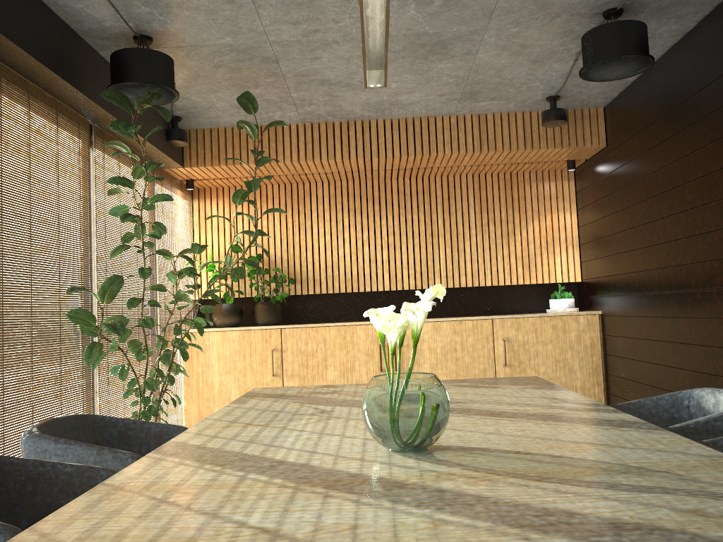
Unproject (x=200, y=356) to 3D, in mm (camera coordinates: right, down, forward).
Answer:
(-1882, 993, 7305)

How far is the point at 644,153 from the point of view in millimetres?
5881

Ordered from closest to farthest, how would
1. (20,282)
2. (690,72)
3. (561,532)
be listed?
(561,532) → (20,282) → (690,72)

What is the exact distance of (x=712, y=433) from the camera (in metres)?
2.60

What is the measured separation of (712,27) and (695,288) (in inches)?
78.2

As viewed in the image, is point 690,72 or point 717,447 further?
point 690,72

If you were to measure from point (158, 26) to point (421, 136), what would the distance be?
3.28 meters

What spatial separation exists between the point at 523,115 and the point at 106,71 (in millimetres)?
4257

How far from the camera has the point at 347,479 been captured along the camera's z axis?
1.73 meters

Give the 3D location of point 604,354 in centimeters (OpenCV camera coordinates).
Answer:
(278, 96, 719)

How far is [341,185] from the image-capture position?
8.20 metres

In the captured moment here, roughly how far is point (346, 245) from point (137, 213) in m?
2.70

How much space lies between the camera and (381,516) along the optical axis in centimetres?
140

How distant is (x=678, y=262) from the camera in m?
5.31

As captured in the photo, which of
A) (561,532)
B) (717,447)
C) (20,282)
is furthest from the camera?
(20,282)

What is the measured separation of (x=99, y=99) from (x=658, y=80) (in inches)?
186

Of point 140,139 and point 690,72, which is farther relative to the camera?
point 140,139

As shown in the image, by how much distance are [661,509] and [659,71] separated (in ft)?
16.7

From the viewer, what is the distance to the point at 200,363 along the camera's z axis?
7299 millimetres

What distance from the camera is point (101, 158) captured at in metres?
5.41

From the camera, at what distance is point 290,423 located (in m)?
2.67

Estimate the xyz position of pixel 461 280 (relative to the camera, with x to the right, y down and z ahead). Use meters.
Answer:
(1.26, 0.12, 7.88)

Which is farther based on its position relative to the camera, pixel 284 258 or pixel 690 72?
pixel 284 258
